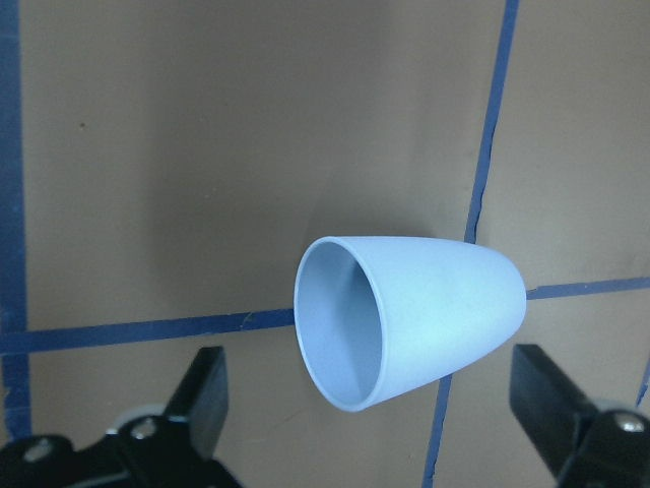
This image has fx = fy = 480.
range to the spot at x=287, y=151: 19.9 cm
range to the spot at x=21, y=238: 15.7 cm
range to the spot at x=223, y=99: 17.9 cm
